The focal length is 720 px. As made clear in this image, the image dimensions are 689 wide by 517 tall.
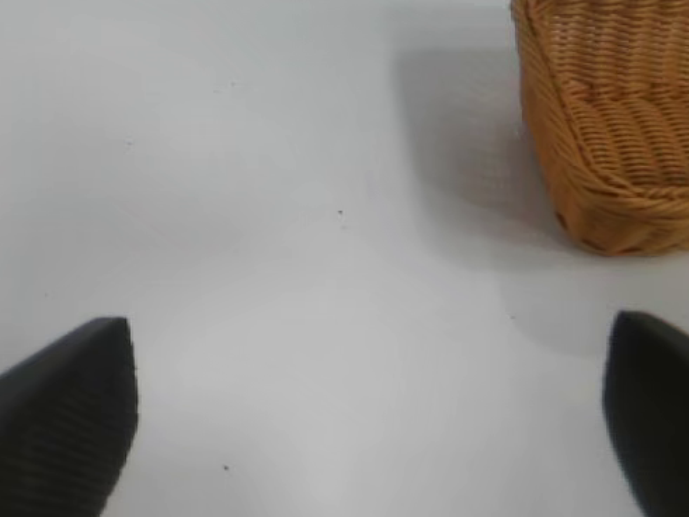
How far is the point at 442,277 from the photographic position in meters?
0.420

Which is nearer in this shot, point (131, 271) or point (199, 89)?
point (131, 271)

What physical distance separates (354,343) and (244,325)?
0.060 m

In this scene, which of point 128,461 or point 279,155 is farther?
point 279,155

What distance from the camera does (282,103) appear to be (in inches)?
19.76

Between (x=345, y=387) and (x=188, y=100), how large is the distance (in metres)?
0.239

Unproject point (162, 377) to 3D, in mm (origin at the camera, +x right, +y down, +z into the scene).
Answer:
(-91, 59, 375)

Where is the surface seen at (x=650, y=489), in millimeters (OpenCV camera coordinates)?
(46, 34, 109)

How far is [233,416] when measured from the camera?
36.4 cm

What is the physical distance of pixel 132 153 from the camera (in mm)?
466

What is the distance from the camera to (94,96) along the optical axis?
496 millimetres

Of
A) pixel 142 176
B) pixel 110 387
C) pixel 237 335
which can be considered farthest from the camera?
pixel 142 176

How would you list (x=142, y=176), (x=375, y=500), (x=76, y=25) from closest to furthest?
1. (x=375, y=500)
2. (x=142, y=176)
3. (x=76, y=25)

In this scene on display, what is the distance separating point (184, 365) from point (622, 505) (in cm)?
22.3

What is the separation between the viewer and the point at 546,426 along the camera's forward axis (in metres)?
0.367

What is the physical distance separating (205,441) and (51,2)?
1.247 feet

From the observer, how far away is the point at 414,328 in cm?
39.9

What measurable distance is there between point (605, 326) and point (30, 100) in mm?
392

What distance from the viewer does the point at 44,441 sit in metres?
0.096

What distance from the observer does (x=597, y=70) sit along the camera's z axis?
50.1cm

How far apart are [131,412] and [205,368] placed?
25.8cm

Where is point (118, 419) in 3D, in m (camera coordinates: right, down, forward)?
(-0.036, 0.025, 0.119)

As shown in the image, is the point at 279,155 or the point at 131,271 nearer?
the point at 131,271
